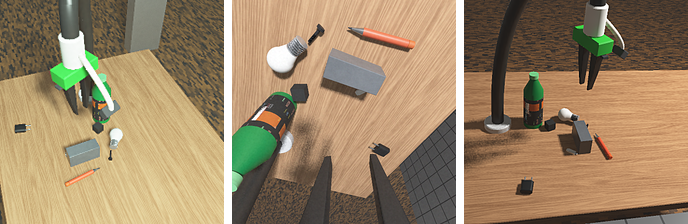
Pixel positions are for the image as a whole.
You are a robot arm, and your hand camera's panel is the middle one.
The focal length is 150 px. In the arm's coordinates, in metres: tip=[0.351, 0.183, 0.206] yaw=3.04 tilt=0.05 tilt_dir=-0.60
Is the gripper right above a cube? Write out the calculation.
Cube: pixel (299, 92)
Spot straight below the gripper: (350, 80)
Gap right in the picture ≈ -0.105 m
Gap up in the picture ≈ -0.035 m
Picture right, in the arm's axes = (cos(yaw), sin(yaw)) = (cos(3.04), sin(3.04)) = (-0.995, 0.101)
Picture up, in the arm's axes = (-sin(yaw), cos(yaw)) = (-0.101, -0.995)
Move = gap right × picture right + gap up × picture up = -0.105 × (-0.995, 0.101) + (-0.035) × (-0.101, -0.995) = (0.108, 0.024) m
Goal = tip + move = (0.351, 0.183) + (0.108, 0.024) = (0.459, 0.207) m
Length of the move = √(0.108² + 0.024²) = 0.111 m
Lined up (within 0.02 m)? 0.111 ≥ 0.02, so no
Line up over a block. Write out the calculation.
Block: pixel (354, 72)
Spot straight below the gripper: (350, 80)
Gap right in the picture ≈ 0.005 m
Gap up in the picture ≈ 0.016 m
Picture right, in the arm's axes = (cos(yaw), sin(yaw)) = (cos(3.04), sin(3.04)) = (-0.995, 0.101)
Picture up, in the arm's axes = (-sin(yaw), cos(yaw)) = (-0.101, -0.995)
Move = gap right × picture right + gap up × picture up = 0.005 × (-0.995, 0.101) + 0.016 × (-0.101, -0.995) = (-0.007, -0.015) m
Goal = tip + move = (0.351, 0.183) + (-0.007, -0.015) = (0.344, 0.168) m
Length of the move = √((-0.007)² + (-0.015)²) = 0.017 m
Lined up before moving (within 0.02 m)? 0.017 < 0.02, so yes
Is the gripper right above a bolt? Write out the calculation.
Bolt: pixel (316, 32)
Spot straight below the gripper: (350, 80)
Gap right in the picture ≈ -0.057 m
Gap up in the picture ≈ 0.071 m
Picture right, in the arm's axes = (cos(yaw), sin(yaw)) = (cos(3.04), sin(3.04)) = (-0.995, 0.101)
Picture up, in the arm's axes = (-sin(yaw), cos(yaw)) = (-0.101, -0.995)
Move = gap right × picture right + gap up × picture up = -0.057 × (-0.995, 0.101) + 0.071 × (-0.101, -0.995) = (0.050, -0.076) m
Goal = tip + move = (0.351, 0.183) + (0.050, -0.076) = (0.401, 0.107) m
Length of the move = √(0.050² + (-0.076)²) = 0.091 m
Lined up (within 0.02 m)? 0.091 ≥ 0.02, so no
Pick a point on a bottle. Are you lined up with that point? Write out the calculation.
Bottle: pixel (255, 140)
Spot straight below the gripper: (350, 80)
Gap right in the picture ≈ -0.143 m
Gap up in the picture ≈ -0.055 m
Picture right, in the arm's axes = (cos(yaw), sin(yaw)) = (cos(3.04), sin(3.04)) = (-0.995, 0.101)
Picture up, in the arm's axes = (-sin(yaw), cos(yaw)) = (-0.101, -0.995)
Move = gap right × picture right + gap up × picture up = -0.143 × (-0.995, 0.101) + (-0.055) × (-0.101, -0.995) = (0.148, 0.040) m
Goal = tip + move = (0.351, 0.183) + (0.148, 0.040) = (0.499, 0.223) m
Length of the move = √(0.148² + 0.040²) = 0.153 m
Lined up (within 0.02 m)? 0.153 ≥ 0.02, so no
